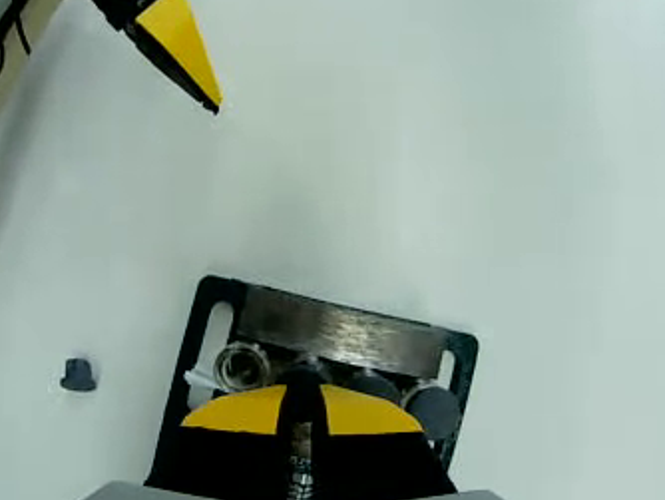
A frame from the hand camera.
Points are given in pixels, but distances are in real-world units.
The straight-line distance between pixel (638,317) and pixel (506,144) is 0.139 m.
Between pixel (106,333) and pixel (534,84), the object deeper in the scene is pixel (534,84).
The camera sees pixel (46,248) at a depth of 0.199 m.
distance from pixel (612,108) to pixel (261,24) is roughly 0.248 m
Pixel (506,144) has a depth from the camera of 0.227 m.
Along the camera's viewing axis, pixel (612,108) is 0.238 m out.
